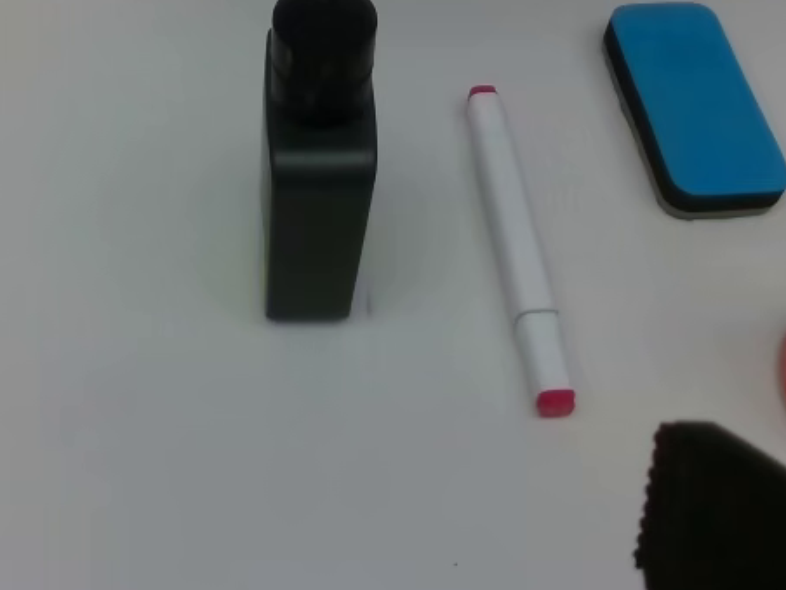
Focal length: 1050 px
Since the marker at column 517, row 244 won't move, the pump bottle at column 319, row 173 must go to the right in the image to meet it.
To reach the eraser at column 694, row 103, the marker at column 517, row 244 would have to move horizontally in the image, toward the right.
the on-screen vertical direction for getting the marker at column 517, row 244 to the eraser at column 694, row 103 is up
